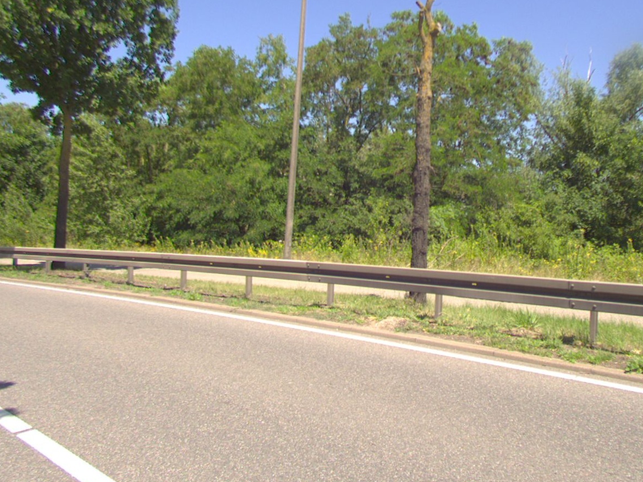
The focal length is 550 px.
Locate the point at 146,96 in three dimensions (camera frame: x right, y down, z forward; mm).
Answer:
(-5077, -4117, 16429)

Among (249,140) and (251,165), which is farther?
(249,140)

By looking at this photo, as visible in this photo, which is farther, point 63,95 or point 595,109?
point 595,109

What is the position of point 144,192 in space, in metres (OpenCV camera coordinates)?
(-10.18, -2.81, 32.95)

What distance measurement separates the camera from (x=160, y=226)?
33.6 m

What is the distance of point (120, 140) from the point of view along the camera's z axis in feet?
114

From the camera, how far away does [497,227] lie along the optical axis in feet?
56.6

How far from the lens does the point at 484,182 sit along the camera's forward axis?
25629 mm

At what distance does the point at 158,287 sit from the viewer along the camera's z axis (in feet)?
40.1

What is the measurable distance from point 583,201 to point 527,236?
23.9 ft

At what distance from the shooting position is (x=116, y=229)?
2994 centimetres

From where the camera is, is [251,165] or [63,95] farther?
[251,165]

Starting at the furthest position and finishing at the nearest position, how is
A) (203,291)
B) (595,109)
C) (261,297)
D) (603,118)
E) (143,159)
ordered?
1. (143,159)
2. (603,118)
3. (595,109)
4. (203,291)
5. (261,297)

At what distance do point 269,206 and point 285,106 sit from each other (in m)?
7.06

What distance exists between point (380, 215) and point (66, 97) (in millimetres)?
10611

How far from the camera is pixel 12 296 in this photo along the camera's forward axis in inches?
457

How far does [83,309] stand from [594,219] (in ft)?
62.0

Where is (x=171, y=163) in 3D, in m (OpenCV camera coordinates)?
(-9.04, -4.60, 34.26)

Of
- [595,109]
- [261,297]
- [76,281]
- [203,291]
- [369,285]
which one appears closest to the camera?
[369,285]

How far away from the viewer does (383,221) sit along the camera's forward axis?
20.3 meters

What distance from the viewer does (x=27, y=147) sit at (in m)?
48.7

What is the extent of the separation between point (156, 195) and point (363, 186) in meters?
11.9

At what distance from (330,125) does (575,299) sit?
2285 cm
